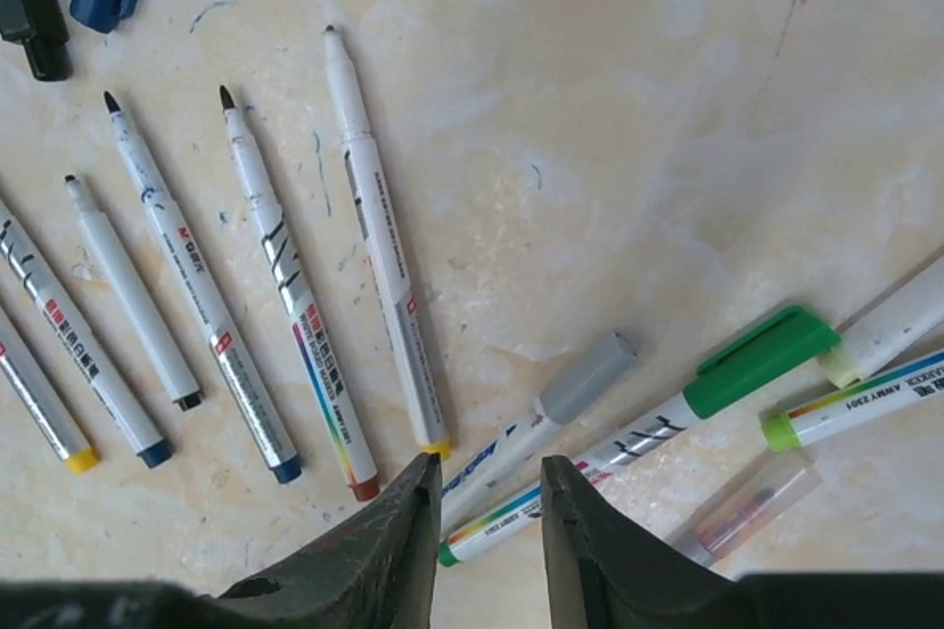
gripper approach distance the pen @ [167, 220]:
3.3 inches
left or right from the jaws to the pen @ [167, 220]:
Left
the green cap @ [793, 335] left-right offset relative to the gripper:
Right by 3.1 inches
remaining stroke from the jaw tips to the green cap @ [793, 335]:
1.3 inches
